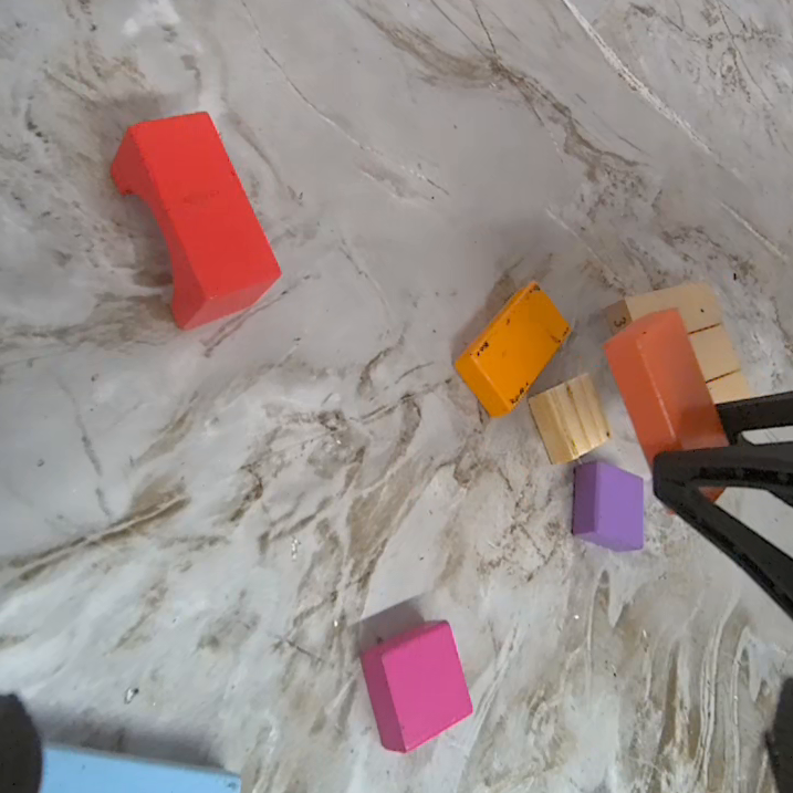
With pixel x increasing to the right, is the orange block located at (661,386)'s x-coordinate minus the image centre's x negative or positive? positive
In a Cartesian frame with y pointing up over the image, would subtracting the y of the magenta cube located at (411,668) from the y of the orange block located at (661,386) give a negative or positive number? positive
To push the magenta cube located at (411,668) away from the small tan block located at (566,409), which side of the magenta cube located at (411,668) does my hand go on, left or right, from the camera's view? right
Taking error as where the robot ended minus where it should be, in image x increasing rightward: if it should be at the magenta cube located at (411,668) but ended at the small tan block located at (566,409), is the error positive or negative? positive
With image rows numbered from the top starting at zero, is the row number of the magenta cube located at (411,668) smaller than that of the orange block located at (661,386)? no
